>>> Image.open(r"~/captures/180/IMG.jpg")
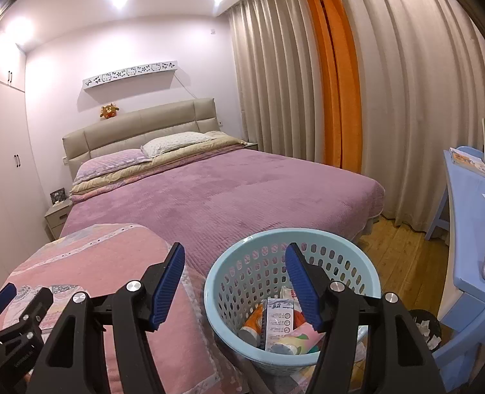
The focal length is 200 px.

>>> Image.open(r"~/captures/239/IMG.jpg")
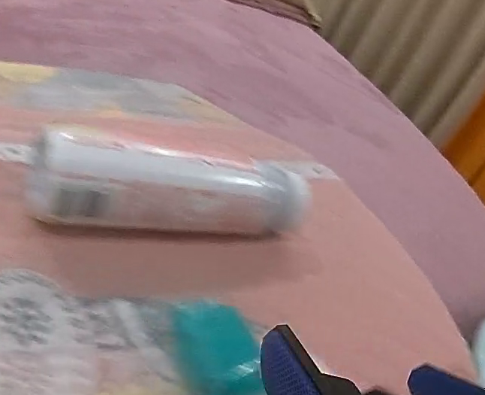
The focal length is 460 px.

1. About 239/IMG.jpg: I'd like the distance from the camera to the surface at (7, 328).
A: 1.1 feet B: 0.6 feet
B
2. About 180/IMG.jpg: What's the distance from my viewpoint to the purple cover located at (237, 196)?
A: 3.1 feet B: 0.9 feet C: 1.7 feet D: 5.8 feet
A
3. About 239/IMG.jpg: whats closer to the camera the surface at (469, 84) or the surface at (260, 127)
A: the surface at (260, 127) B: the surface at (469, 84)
A
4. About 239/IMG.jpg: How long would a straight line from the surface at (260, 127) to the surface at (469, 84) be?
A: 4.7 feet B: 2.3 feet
A
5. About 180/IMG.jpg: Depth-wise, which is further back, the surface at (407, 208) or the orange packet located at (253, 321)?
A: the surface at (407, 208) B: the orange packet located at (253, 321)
A
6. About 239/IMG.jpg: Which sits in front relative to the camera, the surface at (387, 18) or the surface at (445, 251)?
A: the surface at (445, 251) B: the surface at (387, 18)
A
